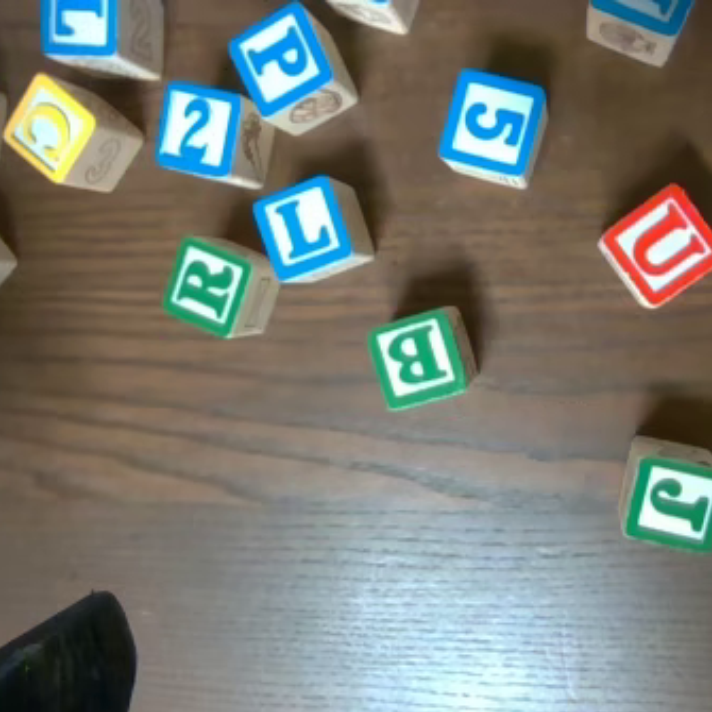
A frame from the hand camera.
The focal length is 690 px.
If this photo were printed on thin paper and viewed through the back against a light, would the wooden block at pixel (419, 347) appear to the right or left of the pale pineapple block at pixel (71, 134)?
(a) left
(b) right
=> a
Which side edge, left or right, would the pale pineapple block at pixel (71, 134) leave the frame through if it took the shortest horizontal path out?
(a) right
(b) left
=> b
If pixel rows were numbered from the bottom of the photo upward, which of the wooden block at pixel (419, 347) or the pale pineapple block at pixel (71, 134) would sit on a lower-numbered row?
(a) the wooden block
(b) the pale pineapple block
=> a
